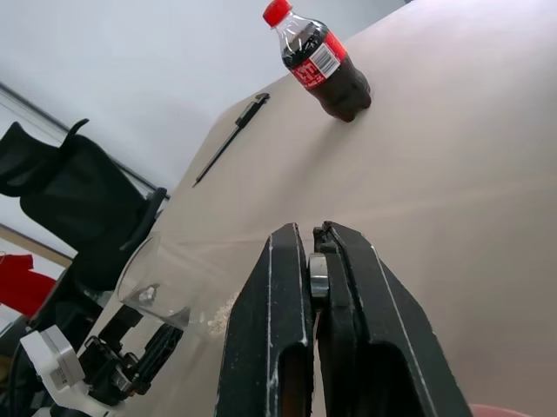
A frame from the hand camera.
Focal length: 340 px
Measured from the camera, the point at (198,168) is 0.738 m away.
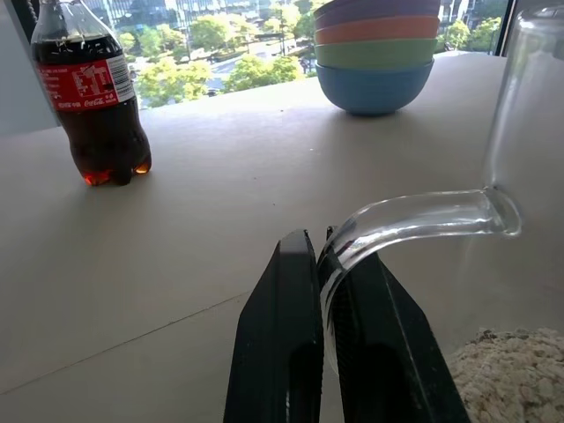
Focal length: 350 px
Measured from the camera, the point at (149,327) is 0.157 m away.
